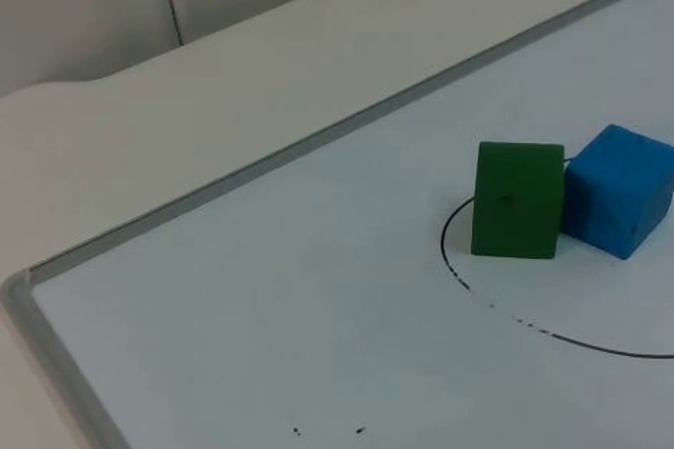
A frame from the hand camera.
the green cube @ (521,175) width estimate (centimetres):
5
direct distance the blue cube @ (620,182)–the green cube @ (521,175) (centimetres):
5
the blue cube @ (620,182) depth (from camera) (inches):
20
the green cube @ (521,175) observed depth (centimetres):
50
